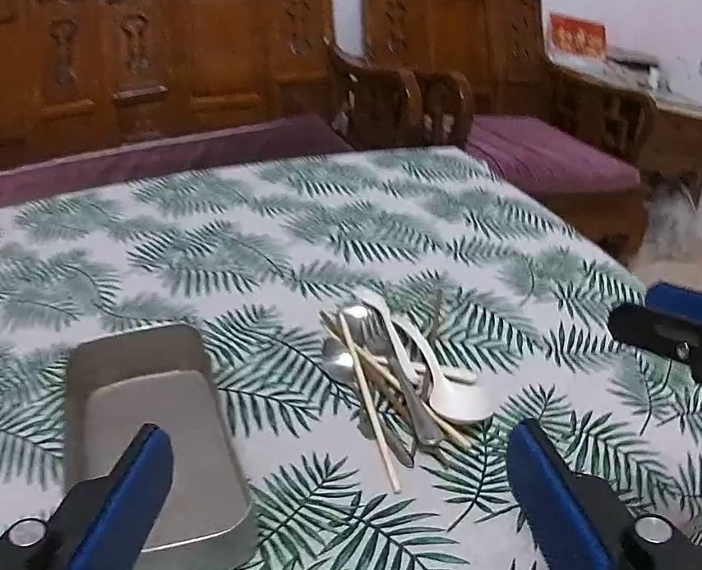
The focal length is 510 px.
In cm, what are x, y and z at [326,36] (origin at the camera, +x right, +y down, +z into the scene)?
(-7.1, -76.1, 141.6)

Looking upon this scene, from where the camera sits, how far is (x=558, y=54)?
1.663 meters

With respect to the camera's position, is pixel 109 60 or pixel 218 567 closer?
pixel 218 567

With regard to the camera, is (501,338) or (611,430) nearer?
(611,430)

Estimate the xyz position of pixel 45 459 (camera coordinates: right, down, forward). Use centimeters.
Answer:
(-25.0, 14.3, 34.2)

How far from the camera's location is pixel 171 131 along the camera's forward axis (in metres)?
1.352

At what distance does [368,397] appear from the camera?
0.415m

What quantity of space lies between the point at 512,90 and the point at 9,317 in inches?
66.26

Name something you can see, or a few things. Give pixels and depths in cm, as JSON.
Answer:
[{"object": "white spoon", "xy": [456, 398], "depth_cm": 41.2}, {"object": "grey metal tray", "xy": [193, 477], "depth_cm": 34.7}]

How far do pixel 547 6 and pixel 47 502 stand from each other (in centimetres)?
207.5

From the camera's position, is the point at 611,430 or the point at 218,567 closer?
the point at 218,567

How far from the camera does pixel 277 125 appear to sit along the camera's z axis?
1.413 m

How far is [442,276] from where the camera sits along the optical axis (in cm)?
59.3

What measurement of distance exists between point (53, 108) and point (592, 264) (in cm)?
140.3

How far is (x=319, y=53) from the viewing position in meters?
1.426

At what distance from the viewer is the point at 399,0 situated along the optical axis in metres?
1.448

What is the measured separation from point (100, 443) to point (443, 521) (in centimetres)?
27.5

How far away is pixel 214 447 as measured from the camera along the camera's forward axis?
0.374m
